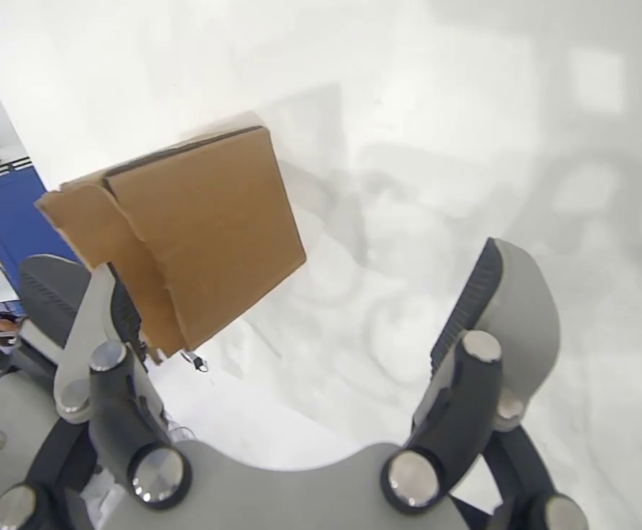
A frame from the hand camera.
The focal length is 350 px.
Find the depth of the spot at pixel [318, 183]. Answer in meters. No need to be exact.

0.16m

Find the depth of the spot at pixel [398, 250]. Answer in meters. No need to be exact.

0.15m

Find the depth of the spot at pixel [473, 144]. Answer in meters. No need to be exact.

0.11m

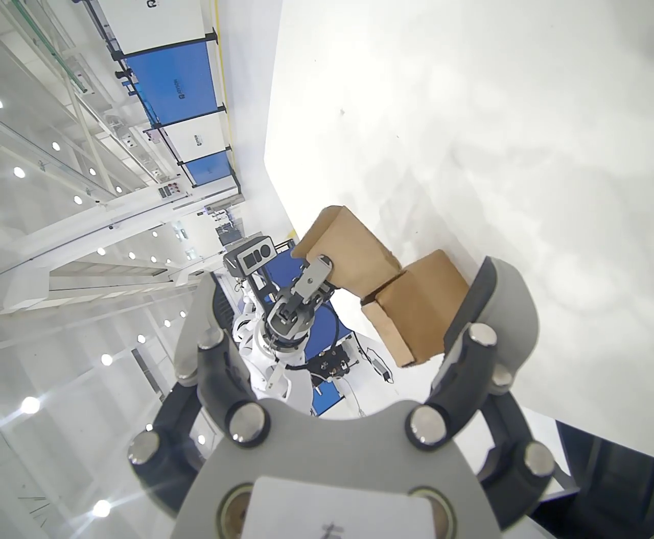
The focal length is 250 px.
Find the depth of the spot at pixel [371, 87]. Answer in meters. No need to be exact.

0.26m

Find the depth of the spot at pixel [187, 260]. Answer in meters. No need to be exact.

6.51m

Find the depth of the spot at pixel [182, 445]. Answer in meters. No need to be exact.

0.07m

